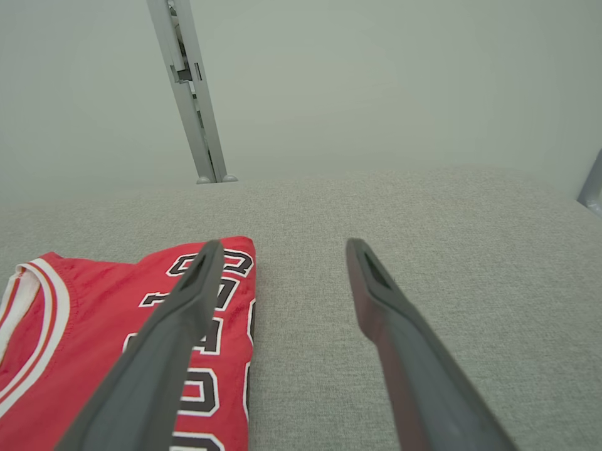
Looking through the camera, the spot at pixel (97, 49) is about 0.609 metres away.
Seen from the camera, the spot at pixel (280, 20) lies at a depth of 0.598 metres.
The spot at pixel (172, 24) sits 0.595 metres from the camera.
